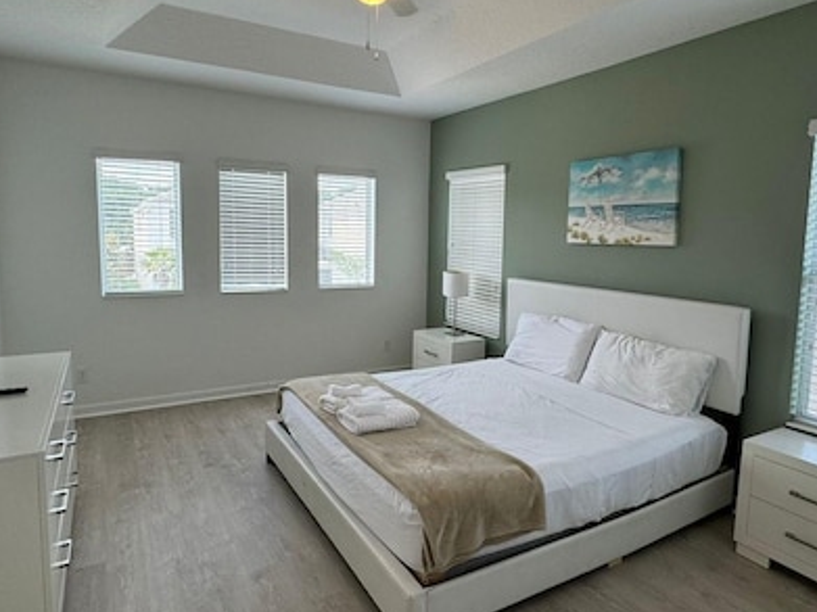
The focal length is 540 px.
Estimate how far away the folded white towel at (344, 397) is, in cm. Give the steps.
Edge pixels: (318, 401), (371, 399)
Real size ≈ 30.4 cm
Size in the image = √((371 − 318)² + (401 − 399)²) = 53 px
Distance = focal length × real size / size in the image = 540 × 30.4 / 53 = 309.7 cm
